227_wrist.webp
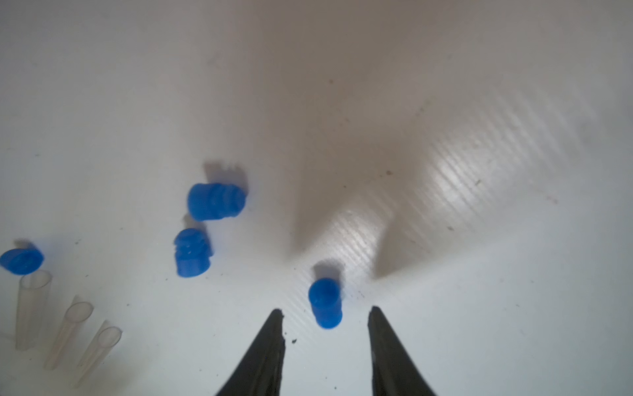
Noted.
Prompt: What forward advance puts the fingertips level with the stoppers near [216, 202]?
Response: Around 0.021 m.

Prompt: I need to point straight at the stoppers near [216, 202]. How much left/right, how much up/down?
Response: Left by 0.046 m, up by 0.042 m.

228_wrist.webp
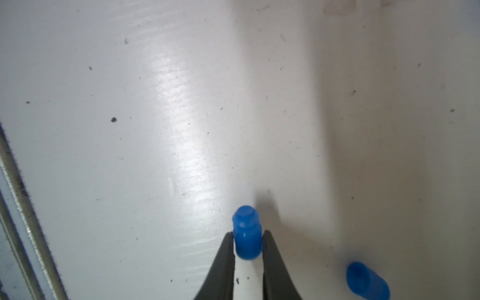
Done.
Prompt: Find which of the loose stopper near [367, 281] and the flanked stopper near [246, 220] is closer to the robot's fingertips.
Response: The flanked stopper.

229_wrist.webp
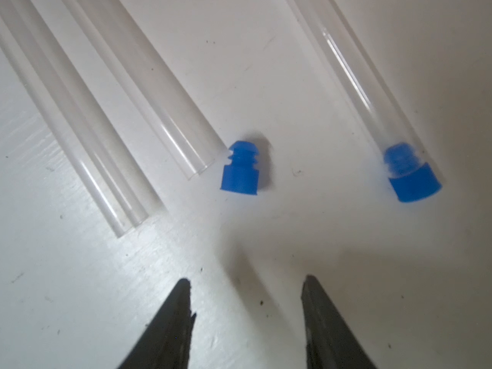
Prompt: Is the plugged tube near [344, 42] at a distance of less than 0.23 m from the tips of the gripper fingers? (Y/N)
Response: Y.

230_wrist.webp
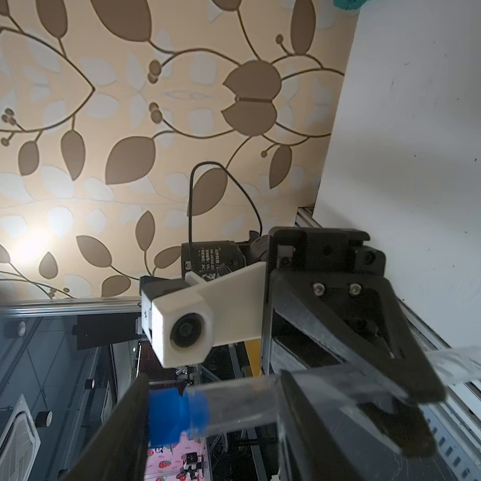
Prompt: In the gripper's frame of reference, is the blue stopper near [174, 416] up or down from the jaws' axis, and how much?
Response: Down by 0.005 m.

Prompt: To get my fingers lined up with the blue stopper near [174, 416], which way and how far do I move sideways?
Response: Left by 0.012 m.

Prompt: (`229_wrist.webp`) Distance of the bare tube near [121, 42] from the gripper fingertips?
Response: Around 0.116 m.

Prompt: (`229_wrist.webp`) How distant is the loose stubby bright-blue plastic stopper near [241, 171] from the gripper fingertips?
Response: Around 0.044 m.

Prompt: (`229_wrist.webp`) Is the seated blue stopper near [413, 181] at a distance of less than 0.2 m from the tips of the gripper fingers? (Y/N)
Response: Y.

